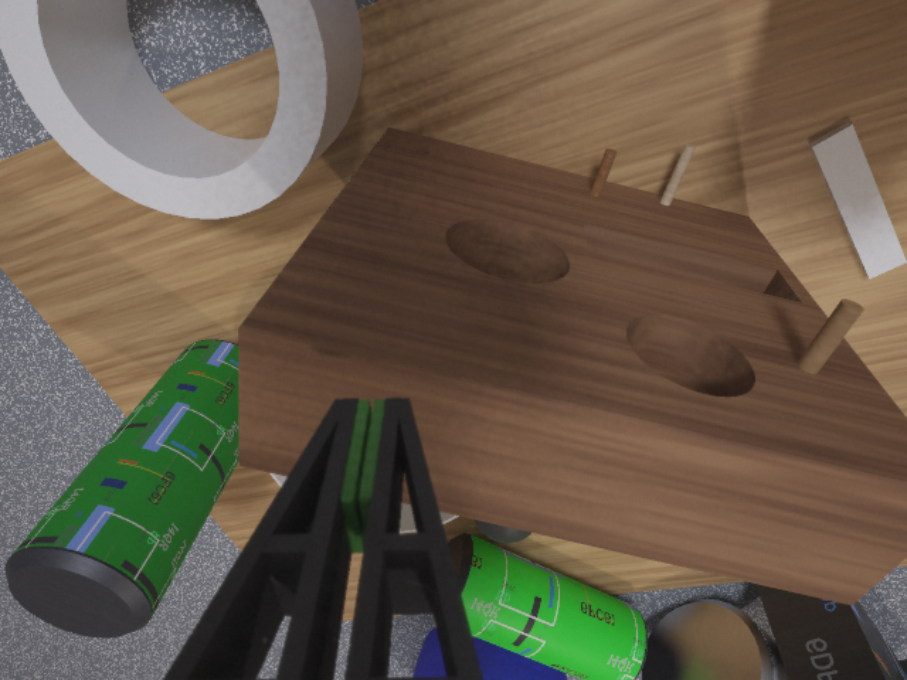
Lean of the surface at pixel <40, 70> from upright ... 90 degrees
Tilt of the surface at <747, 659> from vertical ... 0 degrees
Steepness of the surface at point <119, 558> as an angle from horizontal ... 90 degrees
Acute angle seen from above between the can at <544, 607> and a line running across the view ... 28 degrees
